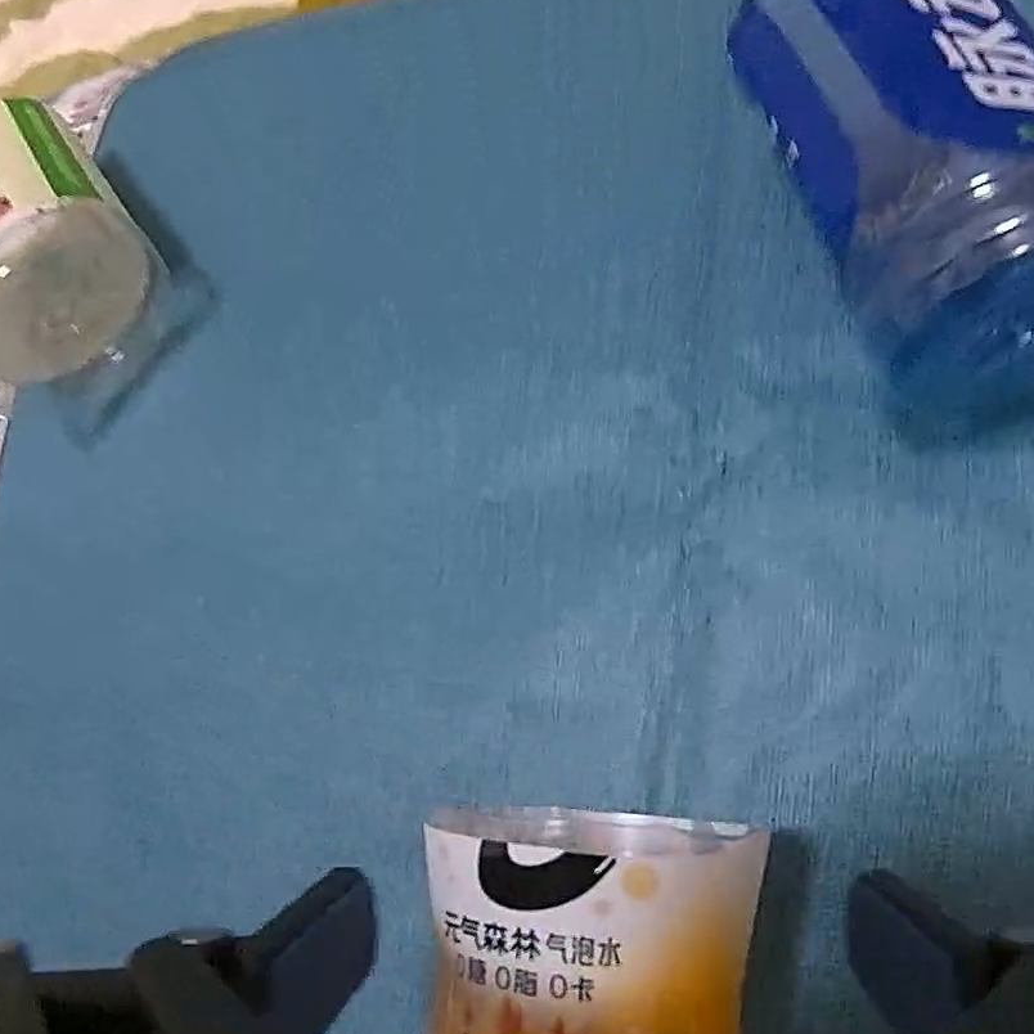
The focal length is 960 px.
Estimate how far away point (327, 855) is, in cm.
21.1
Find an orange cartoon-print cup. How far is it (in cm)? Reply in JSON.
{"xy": [592, 988], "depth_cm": 13.3}
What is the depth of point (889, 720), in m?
0.181
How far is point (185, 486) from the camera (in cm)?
23.8
